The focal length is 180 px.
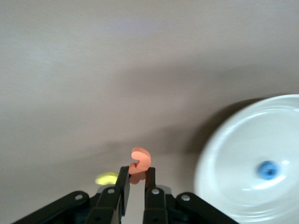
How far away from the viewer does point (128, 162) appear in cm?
22.8

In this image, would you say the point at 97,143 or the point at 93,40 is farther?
the point at 97,143

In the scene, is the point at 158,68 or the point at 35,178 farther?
the point at 35,178

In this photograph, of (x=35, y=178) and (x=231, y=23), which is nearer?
(x=231, y=23)

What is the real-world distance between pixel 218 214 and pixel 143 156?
0.068 m

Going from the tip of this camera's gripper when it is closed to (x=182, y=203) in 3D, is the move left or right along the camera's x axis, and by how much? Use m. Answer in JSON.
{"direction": "right", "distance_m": 0.030}

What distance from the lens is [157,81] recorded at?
0.663 ft

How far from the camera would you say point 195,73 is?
202mm

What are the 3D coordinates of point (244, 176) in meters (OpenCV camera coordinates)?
(0.125, 0.085, 0.239)

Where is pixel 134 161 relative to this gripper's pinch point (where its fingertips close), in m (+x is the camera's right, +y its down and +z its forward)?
(-0.009, 0.001, 0.063)

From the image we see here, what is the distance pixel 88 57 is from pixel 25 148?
13.4 cm

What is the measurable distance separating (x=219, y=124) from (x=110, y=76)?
14.1 cm

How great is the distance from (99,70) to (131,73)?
35mm

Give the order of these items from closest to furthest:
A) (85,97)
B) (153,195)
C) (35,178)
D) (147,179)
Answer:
(153,195) → (147,179) → (85,97) → (35,178)

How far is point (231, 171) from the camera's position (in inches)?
9.23

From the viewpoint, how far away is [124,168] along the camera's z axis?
6.05 inches

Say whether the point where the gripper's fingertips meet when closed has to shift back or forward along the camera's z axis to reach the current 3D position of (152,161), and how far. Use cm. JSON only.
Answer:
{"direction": "forward", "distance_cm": 6.5}

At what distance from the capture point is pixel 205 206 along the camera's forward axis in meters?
0.101

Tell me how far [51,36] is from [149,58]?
0.337 feet

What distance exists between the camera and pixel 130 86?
0.202 meters

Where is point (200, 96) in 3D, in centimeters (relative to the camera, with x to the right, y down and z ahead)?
(5.8, -1.9, 20.9)

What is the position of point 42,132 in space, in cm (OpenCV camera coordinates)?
(-12.7, 2.4, 21.0)

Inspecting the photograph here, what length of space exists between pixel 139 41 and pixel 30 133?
0.163 meters

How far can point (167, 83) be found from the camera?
0.203m

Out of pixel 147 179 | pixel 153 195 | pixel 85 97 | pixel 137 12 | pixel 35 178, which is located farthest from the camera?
pixel 35 178

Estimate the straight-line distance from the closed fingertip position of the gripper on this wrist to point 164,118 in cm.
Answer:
7.8

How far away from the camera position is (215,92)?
20.9 cm
